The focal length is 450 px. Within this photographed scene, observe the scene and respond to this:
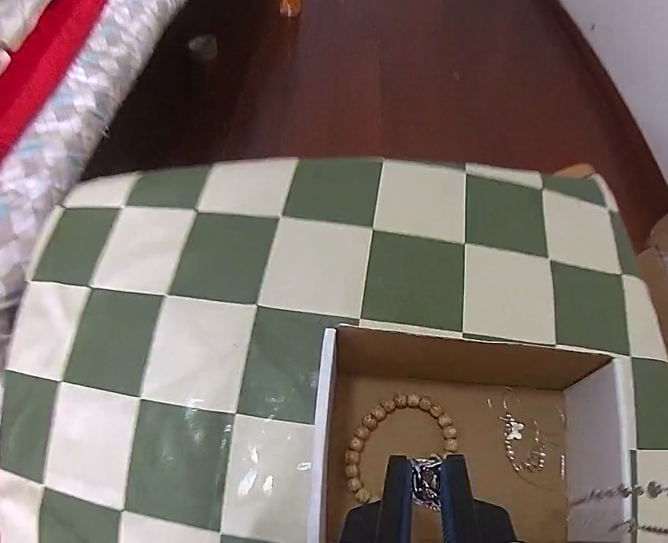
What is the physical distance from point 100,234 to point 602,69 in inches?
60.63

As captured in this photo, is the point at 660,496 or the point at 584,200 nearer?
the point at 660,496

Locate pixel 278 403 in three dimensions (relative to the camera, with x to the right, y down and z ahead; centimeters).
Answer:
(-3.9, 8.8, 29.2)

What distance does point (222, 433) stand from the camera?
0.921ft

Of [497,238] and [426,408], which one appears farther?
[497,238]

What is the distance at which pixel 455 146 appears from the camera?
1.047 meters

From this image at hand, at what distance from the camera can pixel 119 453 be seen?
0.893ft

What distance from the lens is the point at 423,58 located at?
4.097 ft

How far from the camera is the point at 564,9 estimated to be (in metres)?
1.451

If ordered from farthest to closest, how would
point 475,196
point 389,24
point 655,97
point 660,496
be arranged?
point 389,24, point 655,97, point 475,196, point 660,496

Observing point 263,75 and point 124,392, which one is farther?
point 263,75

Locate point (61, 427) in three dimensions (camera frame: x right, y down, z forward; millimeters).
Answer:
(-215, 104, 279)

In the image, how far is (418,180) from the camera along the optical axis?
391 mm

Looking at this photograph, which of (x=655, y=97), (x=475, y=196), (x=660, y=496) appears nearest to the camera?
(x=660, y=496)

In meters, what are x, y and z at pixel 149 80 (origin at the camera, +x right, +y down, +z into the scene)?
(-0.577, -0.592, 1.185)

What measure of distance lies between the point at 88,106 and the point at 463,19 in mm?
1397

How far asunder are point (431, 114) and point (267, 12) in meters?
0.770

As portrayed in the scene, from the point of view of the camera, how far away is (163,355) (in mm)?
309

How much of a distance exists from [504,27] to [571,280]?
1485 mm

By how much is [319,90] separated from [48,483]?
3.606 feet

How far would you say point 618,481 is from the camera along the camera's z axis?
0.651ft

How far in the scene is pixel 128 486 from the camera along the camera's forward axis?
0.261 meters

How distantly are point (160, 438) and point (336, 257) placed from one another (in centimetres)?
18.8
